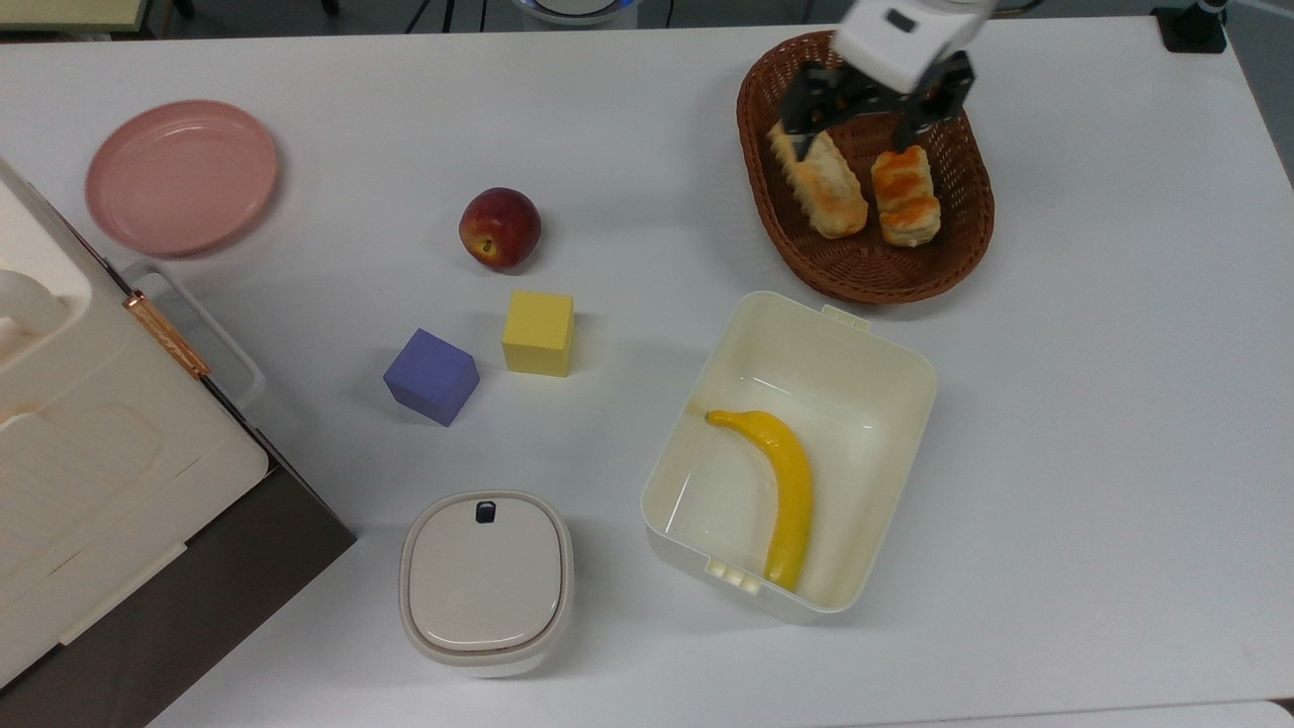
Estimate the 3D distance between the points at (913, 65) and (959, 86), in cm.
15.4
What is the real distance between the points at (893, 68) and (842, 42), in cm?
3.8
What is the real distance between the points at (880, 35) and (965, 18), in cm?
5.7
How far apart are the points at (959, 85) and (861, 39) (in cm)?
16.6
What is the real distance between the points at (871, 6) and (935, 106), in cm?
19.1
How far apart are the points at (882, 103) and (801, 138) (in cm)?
7.2
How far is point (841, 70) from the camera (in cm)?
70.6
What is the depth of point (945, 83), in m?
0.726
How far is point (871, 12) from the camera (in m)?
0.595
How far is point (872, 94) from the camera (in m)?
0.707
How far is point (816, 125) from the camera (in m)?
0.741
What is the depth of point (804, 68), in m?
0.701
